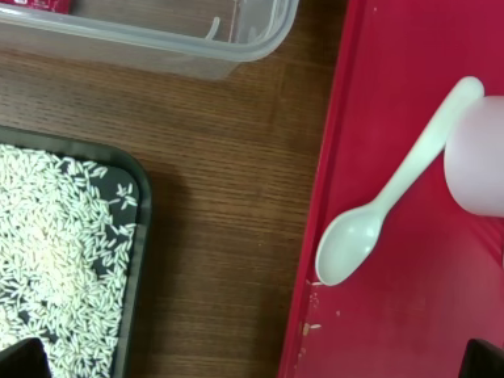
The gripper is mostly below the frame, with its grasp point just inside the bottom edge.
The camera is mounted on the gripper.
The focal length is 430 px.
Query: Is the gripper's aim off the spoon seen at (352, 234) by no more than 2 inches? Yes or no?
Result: No.
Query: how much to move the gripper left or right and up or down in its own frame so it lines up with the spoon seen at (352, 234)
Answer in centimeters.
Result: 5.8 centimeters to the right; 5.6 centimeters down.
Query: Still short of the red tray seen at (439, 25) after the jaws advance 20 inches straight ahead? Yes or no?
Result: No.
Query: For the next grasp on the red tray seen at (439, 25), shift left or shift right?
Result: Right.
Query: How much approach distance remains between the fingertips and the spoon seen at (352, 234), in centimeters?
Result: 15.7 centimeters.
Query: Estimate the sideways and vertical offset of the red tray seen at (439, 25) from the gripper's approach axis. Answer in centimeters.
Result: 11.3 centimeters to the right; 5.9 centimeters up.
